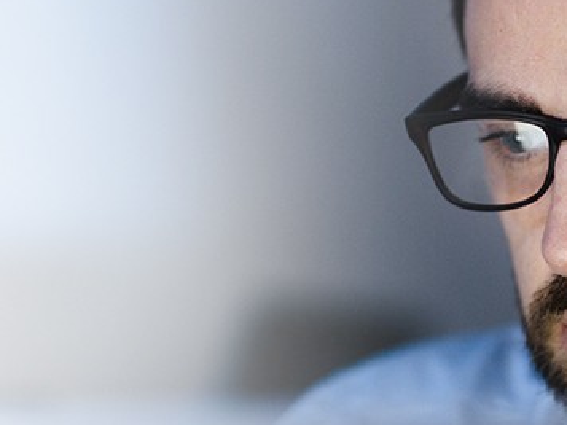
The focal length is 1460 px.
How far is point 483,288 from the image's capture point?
746mm

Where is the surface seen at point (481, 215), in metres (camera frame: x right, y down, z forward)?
(0.09, 0.00, 0.66)

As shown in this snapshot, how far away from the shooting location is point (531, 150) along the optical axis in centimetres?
62

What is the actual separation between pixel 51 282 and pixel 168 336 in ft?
0.78

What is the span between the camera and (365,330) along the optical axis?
3.70ft

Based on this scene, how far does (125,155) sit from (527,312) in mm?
479

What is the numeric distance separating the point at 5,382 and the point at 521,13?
53 cm

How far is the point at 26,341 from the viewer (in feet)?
3.36

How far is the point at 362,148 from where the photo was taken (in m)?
0.77

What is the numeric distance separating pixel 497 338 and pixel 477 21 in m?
0.24

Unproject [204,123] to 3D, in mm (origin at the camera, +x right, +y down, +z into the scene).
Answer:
(-57, -64, 1048)

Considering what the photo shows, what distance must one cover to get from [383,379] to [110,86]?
0.95 feet

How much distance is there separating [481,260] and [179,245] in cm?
49

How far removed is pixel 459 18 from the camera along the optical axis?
67 cm

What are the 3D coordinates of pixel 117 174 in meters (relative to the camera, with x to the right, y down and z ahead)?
(-0.13, -0.03, 1.09)

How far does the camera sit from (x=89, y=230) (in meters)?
1.10

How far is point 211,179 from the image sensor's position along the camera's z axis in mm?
1088

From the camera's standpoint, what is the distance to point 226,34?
977 millimetres
